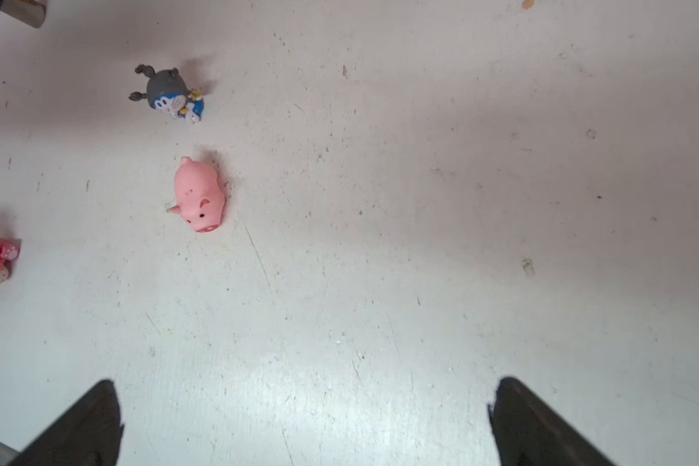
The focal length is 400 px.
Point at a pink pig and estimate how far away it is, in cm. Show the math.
Location: (199, 192)
Endpoints: (175, 191), (225, 201)
Span in pixels = sqrt((225 - 175)**2 + (201 - 191)**2) = 51 px
Actual span ~ 3.5 cm
Distance = focal length * actual span / span in pixels = 400 * 3.5 / 51 = 27.5 cm
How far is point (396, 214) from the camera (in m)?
0.241
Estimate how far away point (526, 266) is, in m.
0.209
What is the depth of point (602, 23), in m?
0.212
